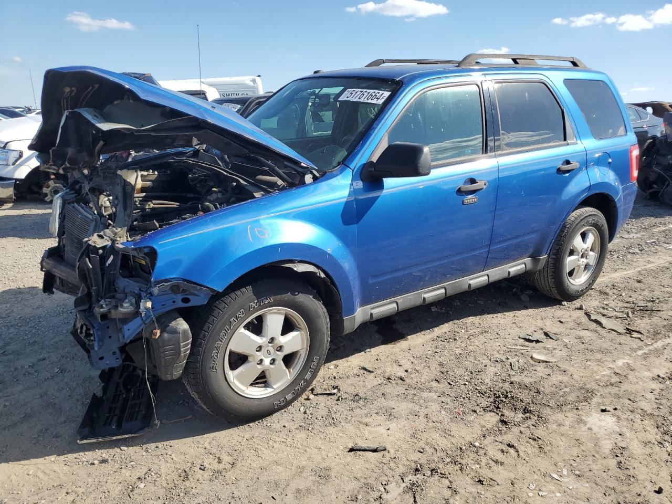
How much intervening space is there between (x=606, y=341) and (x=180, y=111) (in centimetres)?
360

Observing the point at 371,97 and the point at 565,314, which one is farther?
the point at 565,314

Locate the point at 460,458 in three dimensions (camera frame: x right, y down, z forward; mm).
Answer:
(676, 1117, 2807)

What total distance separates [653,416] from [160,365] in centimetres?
293

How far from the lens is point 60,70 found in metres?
3.12

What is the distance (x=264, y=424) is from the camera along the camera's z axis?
3.13 meters

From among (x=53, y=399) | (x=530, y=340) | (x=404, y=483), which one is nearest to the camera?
(x=404, y=483)

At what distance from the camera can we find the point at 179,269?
2668 millimetres

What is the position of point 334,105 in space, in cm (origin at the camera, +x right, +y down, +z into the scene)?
(-1, -108, 384)

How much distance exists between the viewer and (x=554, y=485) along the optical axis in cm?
261

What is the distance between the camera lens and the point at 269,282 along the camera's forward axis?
2982 mm

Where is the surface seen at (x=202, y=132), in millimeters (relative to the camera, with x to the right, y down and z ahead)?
(-751, -675, 2910)

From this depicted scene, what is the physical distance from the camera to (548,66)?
4.45 meters

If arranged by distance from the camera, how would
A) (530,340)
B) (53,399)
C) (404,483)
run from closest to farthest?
(404,483) < (53,399) < (530,340)

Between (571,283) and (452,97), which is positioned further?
(571,283)

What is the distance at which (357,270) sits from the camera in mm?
3301

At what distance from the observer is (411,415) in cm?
320

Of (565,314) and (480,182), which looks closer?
(480,182)

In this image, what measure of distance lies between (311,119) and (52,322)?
2736mm

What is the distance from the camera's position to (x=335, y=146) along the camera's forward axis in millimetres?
3494

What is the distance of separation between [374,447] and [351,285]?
0.97 metres

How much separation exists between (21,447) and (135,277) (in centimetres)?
118

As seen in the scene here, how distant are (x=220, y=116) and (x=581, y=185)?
307 centimetres
